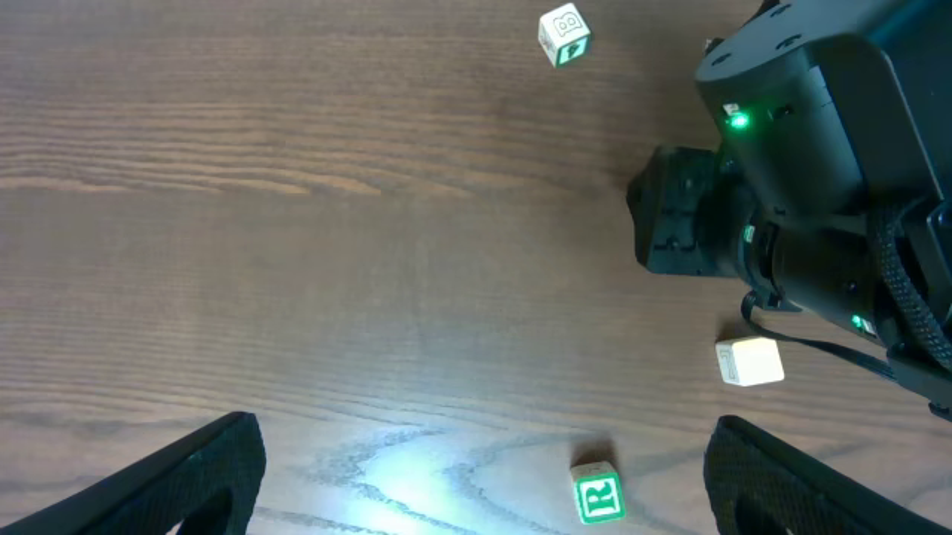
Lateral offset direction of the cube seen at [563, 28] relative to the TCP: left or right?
Right
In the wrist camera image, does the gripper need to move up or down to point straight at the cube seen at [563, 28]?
Up
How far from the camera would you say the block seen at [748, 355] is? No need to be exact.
328 mm
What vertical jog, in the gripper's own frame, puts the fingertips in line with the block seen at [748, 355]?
Down 126 mm
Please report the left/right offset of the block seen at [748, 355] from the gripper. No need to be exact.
Right 184 mm
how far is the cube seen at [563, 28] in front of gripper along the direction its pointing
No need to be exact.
345 mm
